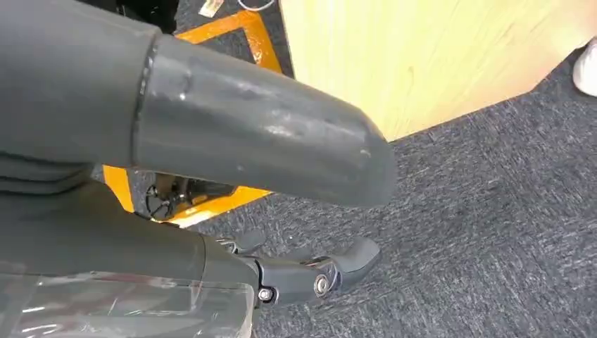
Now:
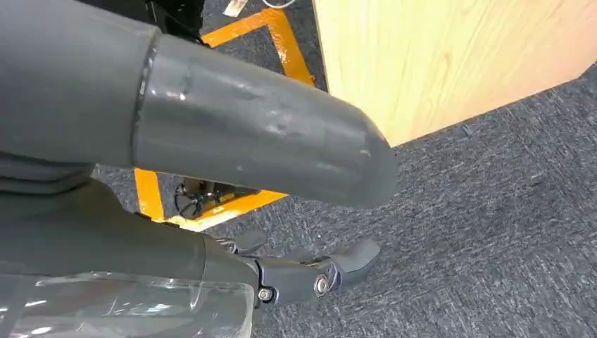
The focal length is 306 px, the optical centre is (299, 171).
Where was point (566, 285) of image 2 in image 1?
[516, 282]
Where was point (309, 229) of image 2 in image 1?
[281, 231]
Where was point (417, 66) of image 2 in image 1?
[384, 77]
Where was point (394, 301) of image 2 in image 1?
[361, 300]
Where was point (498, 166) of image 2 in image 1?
[459, 171]
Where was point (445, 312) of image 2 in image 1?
[408, 309]
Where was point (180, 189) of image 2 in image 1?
[152, 191]
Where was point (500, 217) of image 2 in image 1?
[460, 220]
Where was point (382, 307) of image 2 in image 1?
[350, 306]
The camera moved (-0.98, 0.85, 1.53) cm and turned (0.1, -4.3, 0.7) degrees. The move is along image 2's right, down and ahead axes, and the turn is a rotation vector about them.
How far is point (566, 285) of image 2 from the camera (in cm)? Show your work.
Same point in image 1: (516, 282)
Lens distortion: small
Corrected for the turn = (516, 282) rotated by (-0.1, 4.3, -0.7) degrees = (554, 286)
Disparity in x = 554 - 566 = -12 px
Pixels from centre = 554 - 299 = 255 px
Depth = (focal length * move right - pixels from centre * move ahead) / disparity = (306 * (-0.98) - 255 * 1.53) / (-12) = (-299.88 - 390.15) / (-12) = -690.03 / (-12) = 57.5 cm
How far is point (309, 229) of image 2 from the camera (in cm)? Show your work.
Same point in image 1: (281, 231)
Lens distortion: small
Corrected for the turn = (281, 231) rotated by (-0.1, 4.3, -0.7) degrees = (305, 232)
Disparity in x = 305 - 309 = -4 px, too small to triangulate
Depth: about 70.2 cm
